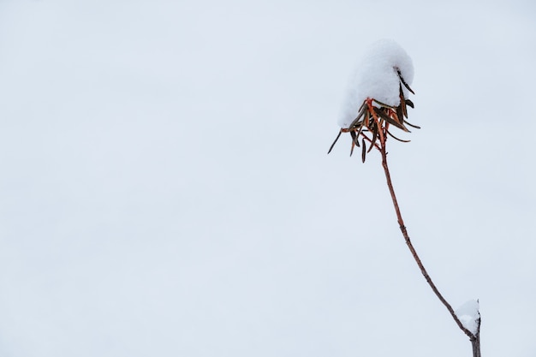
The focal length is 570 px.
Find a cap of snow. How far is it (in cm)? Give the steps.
Position in the image: (378, 79)
Opposite edges: (339, 124), (403, 49)
Span in the image = sqrt((403 - 339)^2 + (124 - 49)^2) = 99 px
Actual span ≈ 7.0 cm
Depth = focal length * actual span / span in the image = 570 * 7.0 / 99 = 40.3 cm
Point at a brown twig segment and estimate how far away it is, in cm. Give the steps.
Position in the image: (419, 264)
Opposite edges: (380, 139), (476, 356)
Span in the image = sqrt((476 - 380)^2 + (356 - 139)^2) = 237 px
Actual span ≈ 14.5 cm
Depth = focal length * actual span / span in the image = 570 * 14.5 / 237 = 34.9 cm
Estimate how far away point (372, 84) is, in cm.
39.0
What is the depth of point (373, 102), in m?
0.391
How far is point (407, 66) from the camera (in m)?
0.407
